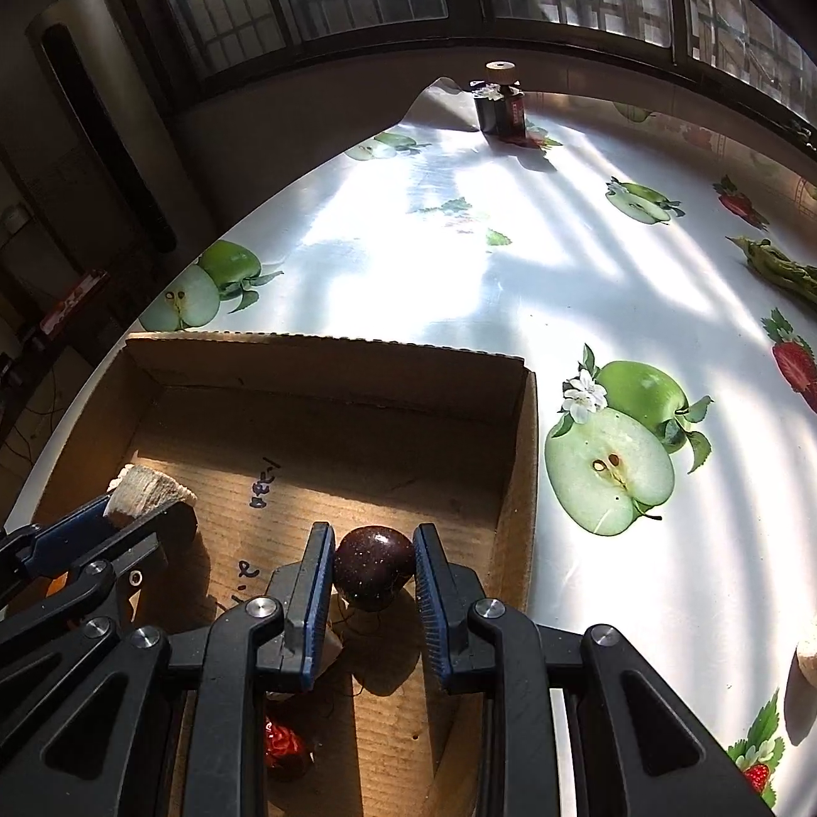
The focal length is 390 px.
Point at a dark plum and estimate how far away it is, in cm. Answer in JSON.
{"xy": [374, 566], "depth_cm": 10.6}
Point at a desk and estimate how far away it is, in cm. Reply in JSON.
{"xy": [596, 301], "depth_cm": 17.7}
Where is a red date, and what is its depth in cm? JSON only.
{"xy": [283, 745], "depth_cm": 8.9}
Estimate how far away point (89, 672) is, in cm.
5.0
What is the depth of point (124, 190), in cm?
113.1
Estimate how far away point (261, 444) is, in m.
0.165
